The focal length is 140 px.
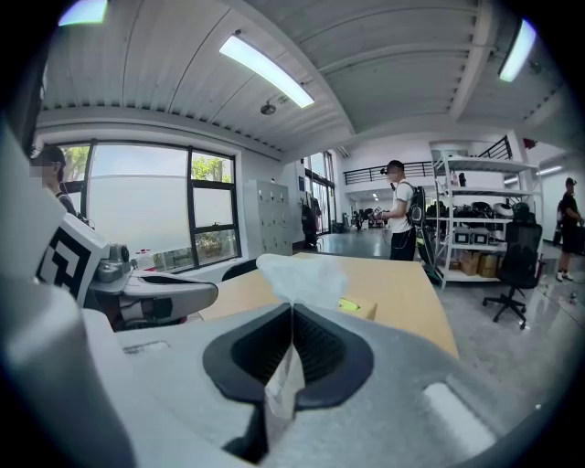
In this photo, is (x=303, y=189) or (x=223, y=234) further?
(x=303, y=189)

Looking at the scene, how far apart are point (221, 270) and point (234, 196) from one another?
1413mm

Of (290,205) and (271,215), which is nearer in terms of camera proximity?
(271,215)

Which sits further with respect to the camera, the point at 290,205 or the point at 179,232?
the point at 290,205

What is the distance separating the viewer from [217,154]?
7.153ft

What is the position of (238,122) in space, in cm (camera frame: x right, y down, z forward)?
(-93.0, -186.5, 181.5)

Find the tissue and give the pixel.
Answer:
(297, 273)

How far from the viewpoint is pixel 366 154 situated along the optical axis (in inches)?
166.11

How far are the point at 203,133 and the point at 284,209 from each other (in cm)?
199.0

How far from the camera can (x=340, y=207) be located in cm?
505.7

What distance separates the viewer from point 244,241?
2.60 m

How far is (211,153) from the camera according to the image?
2087mm

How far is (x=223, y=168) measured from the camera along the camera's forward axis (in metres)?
2.35

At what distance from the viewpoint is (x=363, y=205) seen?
4.96 meters

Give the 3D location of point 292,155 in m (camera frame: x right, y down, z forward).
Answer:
(-0.063, -1.879, 3.016)

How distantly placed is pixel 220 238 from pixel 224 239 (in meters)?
0.08

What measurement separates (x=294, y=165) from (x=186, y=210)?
117.86 inches

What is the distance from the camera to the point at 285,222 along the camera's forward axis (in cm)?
281.6
